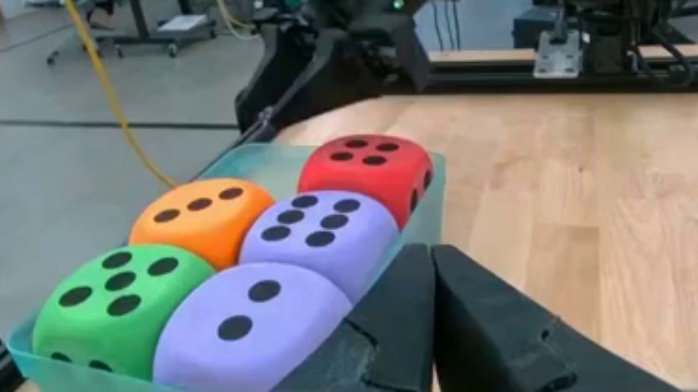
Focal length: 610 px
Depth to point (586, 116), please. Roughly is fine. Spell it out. six hundred twenty-four millimetres
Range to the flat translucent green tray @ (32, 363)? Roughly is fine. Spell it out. three hundred twenty millimetres
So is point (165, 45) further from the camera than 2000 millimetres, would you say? yes
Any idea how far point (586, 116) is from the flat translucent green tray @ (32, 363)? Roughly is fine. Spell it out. five hundred forty-one millimetres
